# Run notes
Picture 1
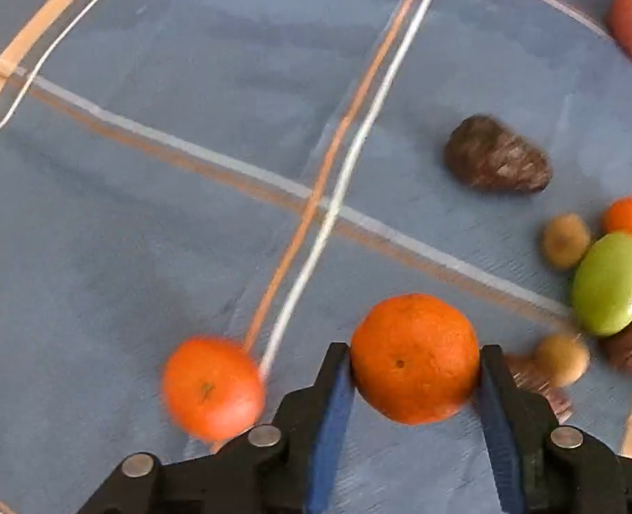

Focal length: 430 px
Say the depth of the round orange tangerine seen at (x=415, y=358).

about 3.9 inches

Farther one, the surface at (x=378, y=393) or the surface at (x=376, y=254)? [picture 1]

the surface at (x=376, y=254)

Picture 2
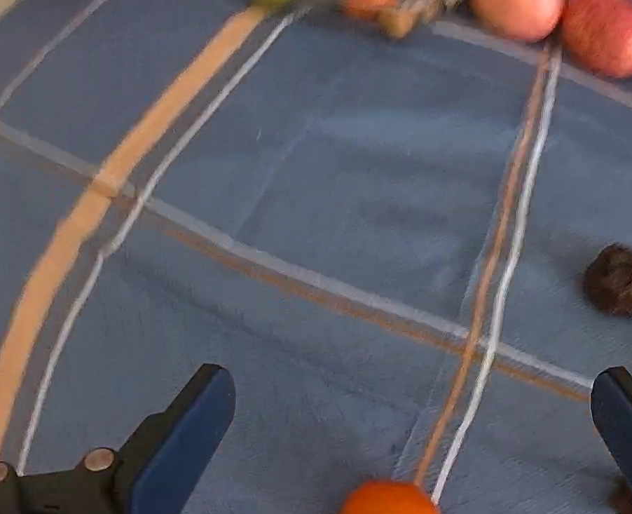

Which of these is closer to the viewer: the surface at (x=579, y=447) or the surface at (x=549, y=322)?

the surface at (x=579, y=447)

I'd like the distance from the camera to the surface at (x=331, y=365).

about 7.3 inches

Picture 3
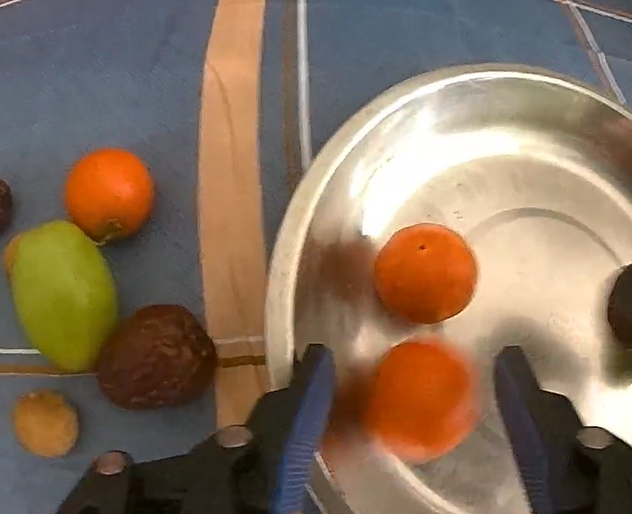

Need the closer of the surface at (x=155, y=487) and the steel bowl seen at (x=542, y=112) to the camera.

the surface at (x=155, y=487)

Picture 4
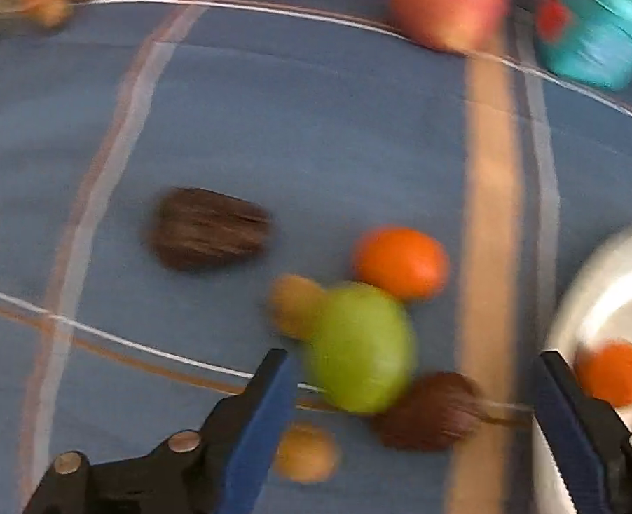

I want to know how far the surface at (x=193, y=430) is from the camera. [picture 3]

about 5.6 inches

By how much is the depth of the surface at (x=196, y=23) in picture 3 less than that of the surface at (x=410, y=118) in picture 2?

1.9 inches

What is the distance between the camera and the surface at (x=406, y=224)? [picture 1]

about 7.6 inches

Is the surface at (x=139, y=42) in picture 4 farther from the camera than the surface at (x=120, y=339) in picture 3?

yes

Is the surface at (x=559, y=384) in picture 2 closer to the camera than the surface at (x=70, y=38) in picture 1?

yes

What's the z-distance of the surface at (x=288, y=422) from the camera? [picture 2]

about 7.0 inches

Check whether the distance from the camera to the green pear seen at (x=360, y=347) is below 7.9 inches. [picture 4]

yes

